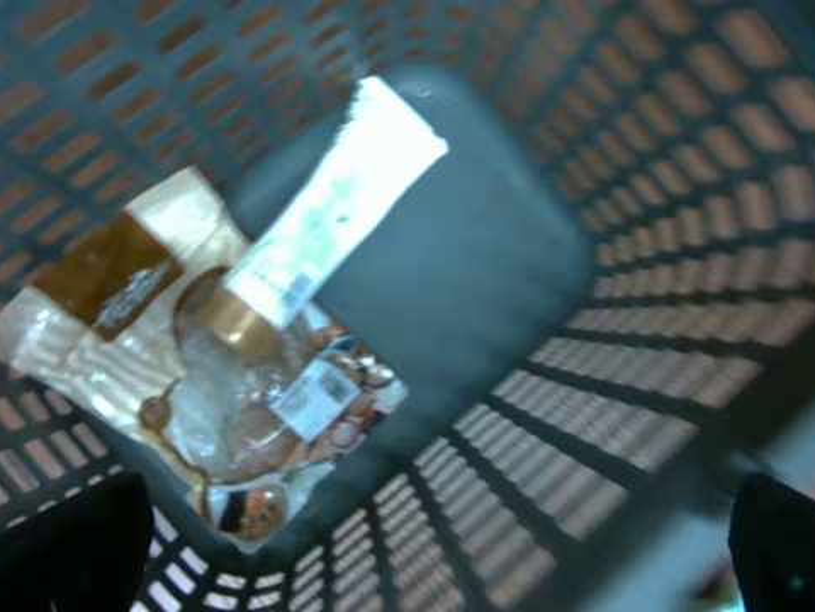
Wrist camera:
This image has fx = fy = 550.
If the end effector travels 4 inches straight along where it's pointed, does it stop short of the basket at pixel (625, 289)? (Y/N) Y.
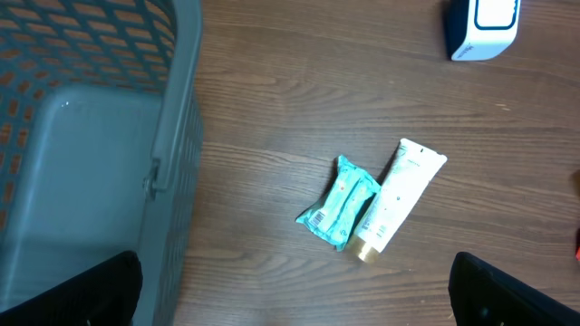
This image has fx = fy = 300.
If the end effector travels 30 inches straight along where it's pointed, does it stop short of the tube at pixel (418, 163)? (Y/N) N.
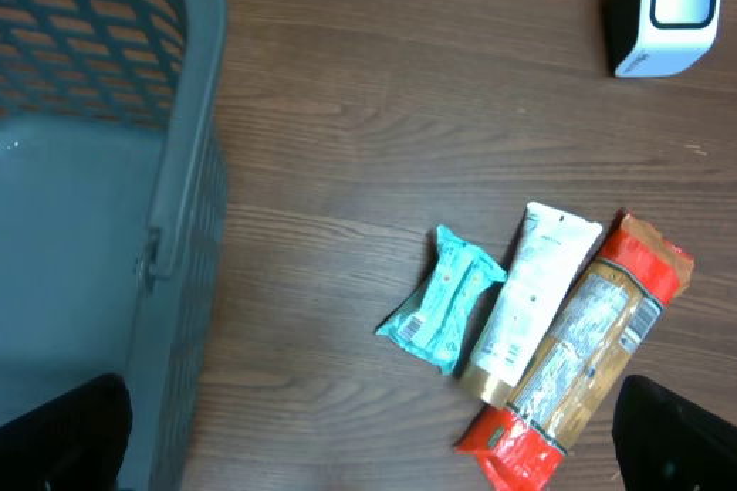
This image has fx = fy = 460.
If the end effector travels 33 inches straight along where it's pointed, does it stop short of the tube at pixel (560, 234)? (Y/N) N.
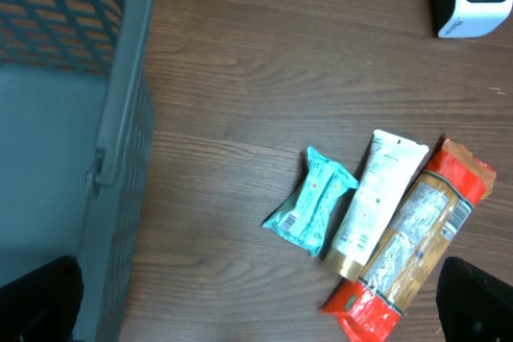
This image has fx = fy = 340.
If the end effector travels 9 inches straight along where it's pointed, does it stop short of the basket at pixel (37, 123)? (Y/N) Y.
